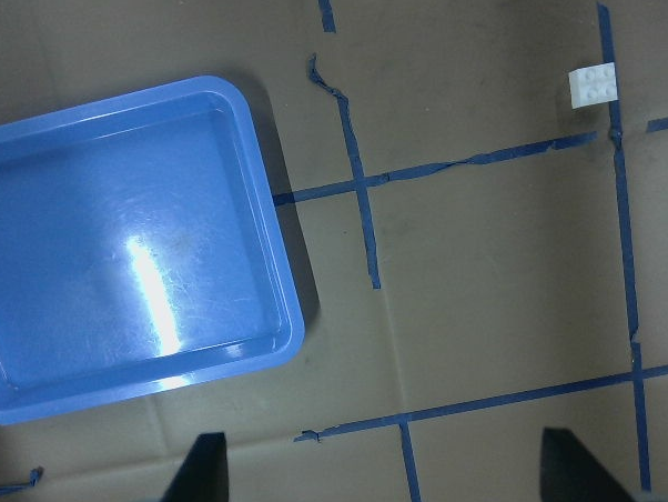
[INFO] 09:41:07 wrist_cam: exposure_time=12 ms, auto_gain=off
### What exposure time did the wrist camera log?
The logged exposure time was 12 ms.

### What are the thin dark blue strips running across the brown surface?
They look like strips of tape stuck down in lines.

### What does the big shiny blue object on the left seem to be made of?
Plastic

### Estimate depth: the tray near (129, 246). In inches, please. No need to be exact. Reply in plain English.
Roughly 19 inches.

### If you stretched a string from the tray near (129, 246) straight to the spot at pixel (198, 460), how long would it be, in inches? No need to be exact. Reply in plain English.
Somewhere around 16 inches.

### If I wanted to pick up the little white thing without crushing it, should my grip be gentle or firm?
Gentle

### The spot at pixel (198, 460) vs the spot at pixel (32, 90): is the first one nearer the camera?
Yes.

